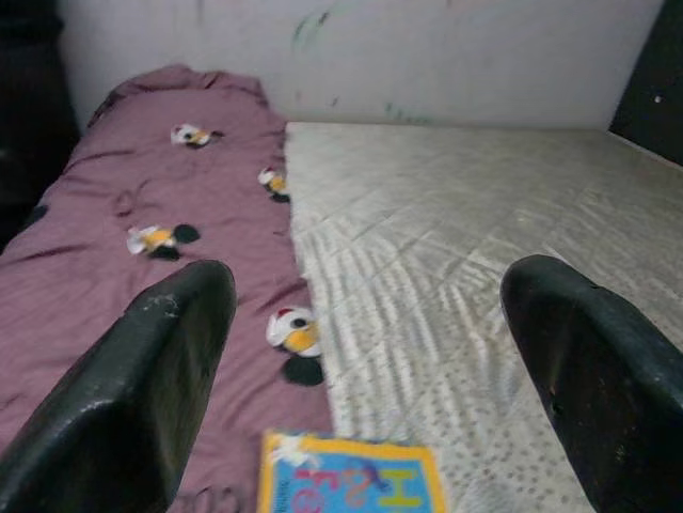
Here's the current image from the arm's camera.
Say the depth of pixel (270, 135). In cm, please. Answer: 110.0 cm
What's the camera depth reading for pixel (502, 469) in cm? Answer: 45.2 cm
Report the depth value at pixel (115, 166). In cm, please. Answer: 89.3 cm
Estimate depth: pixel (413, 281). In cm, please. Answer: 70.9 cm
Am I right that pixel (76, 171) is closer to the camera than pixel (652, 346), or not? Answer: no
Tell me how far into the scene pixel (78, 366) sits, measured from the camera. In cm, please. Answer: 6.2 cm
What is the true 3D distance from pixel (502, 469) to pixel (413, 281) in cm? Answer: 32.0 cm
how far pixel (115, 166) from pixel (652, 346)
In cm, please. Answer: 100.0 cm
